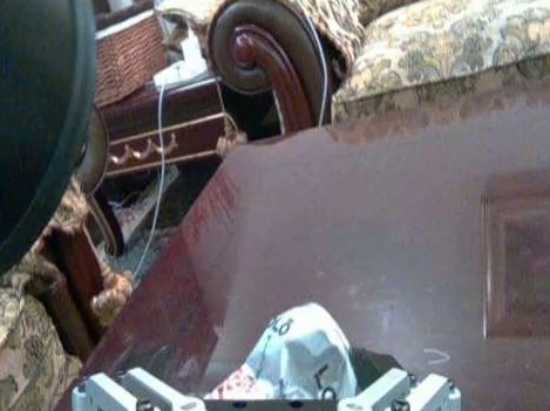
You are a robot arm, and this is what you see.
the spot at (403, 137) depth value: 0.508 m
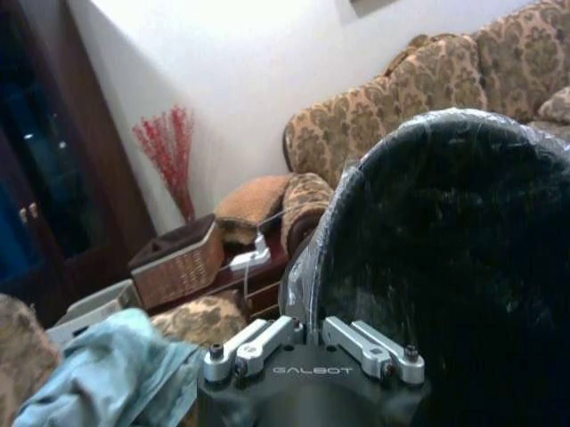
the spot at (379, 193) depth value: 0.281 m
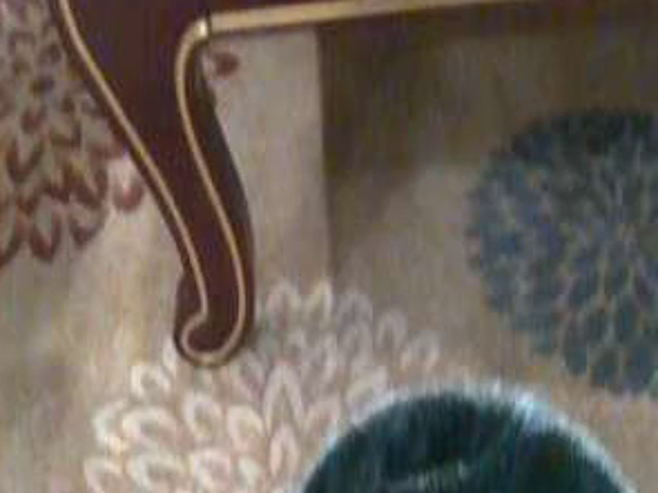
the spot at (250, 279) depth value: 0.803 m
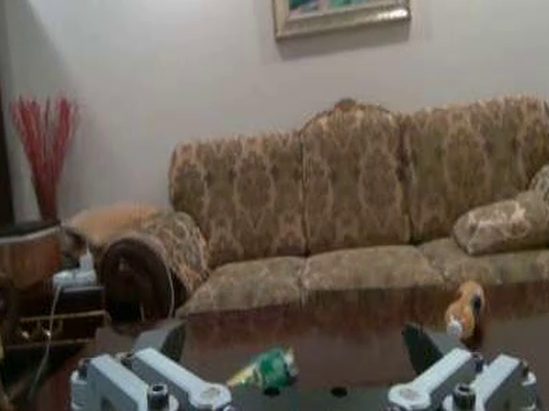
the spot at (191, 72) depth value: 2.778 m
